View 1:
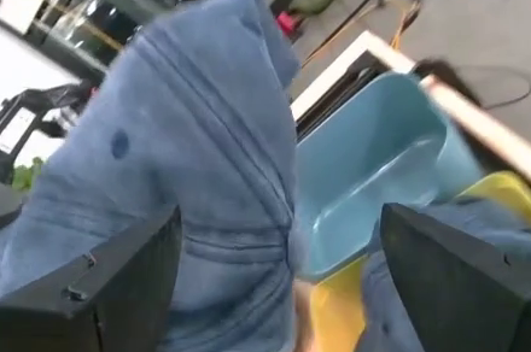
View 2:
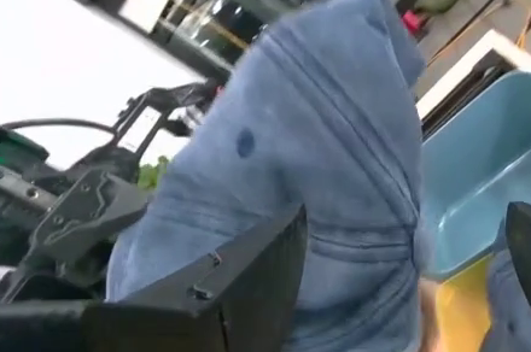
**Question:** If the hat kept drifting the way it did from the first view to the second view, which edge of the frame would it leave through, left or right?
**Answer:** Right.

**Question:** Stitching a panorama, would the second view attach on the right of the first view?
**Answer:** No.

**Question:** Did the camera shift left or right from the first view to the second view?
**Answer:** Left.

